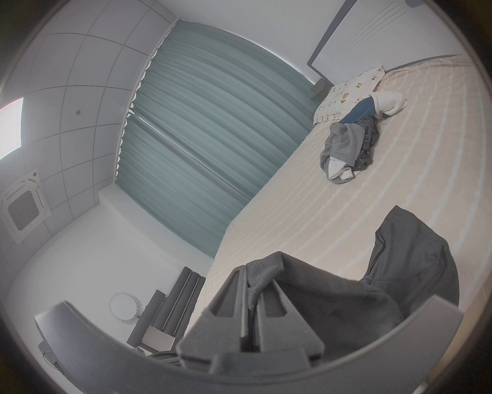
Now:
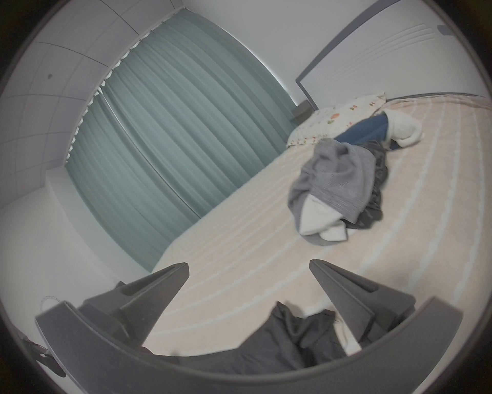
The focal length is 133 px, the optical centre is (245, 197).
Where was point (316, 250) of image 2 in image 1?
[339, 186]
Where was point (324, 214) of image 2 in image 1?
[338, 164]
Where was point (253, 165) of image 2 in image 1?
[288, 146]
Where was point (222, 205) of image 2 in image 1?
[269, 183]
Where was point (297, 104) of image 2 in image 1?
[314, 83]
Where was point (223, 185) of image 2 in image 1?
[265, 168]
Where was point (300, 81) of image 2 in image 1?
[311, 64]
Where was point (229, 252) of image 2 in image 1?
[287, 206]
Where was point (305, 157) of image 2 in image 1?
[328, 133]
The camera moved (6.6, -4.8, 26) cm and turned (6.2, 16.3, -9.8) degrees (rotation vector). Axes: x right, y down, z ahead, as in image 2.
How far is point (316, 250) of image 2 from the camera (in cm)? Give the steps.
In image 1: (339, 186)
Lens distortion: too large to triangulate
Depth by eye ≈ 23.7 cm
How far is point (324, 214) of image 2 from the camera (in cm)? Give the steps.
In image 1: (338, 164)
Lens distortion: too large to triangulate
Depth by eye ≈ 20.8 cm
